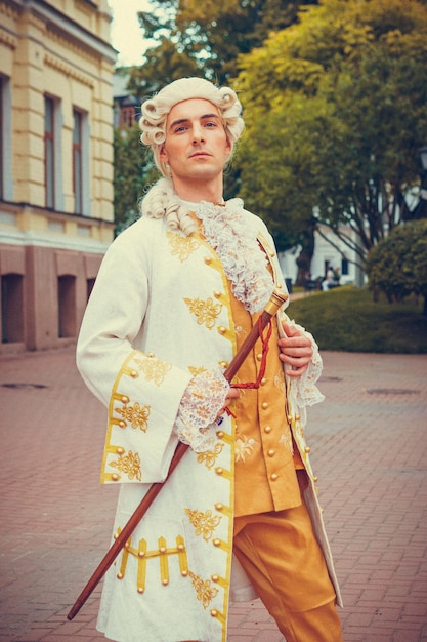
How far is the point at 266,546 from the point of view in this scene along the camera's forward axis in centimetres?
323

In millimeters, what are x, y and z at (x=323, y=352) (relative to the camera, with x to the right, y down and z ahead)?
(2453, 699, 23125)

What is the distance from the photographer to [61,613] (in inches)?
192

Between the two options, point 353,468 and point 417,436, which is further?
point 417,436

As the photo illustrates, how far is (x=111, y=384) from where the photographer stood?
3.13 meters

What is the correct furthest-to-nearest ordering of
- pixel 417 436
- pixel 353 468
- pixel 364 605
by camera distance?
1. pixel 417 436
2. pixel 353 468
3. pixel 364 605

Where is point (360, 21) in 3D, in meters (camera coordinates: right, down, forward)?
(4.62, -9.39, 32.38)

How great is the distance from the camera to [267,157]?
3014 cm

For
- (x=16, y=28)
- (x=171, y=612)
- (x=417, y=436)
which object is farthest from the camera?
(x=16, y=28)

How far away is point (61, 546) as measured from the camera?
20.2 ft

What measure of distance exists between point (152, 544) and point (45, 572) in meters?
2.67

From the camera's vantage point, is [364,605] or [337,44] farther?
[337,44]

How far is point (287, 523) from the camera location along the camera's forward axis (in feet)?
10.5

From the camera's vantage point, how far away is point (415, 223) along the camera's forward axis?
22.4m

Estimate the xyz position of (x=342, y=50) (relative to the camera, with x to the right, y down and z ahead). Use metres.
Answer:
(4.08, -8.54, 32.69)

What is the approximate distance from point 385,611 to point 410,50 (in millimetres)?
26394

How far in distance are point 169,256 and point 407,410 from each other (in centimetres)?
982

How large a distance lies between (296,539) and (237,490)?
9.5 inches

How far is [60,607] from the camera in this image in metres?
4.96

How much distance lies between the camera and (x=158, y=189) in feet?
11.2

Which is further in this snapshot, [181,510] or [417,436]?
[417,436]

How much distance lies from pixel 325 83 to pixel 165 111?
27083 millimetres

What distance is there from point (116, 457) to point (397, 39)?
2959 centimetres
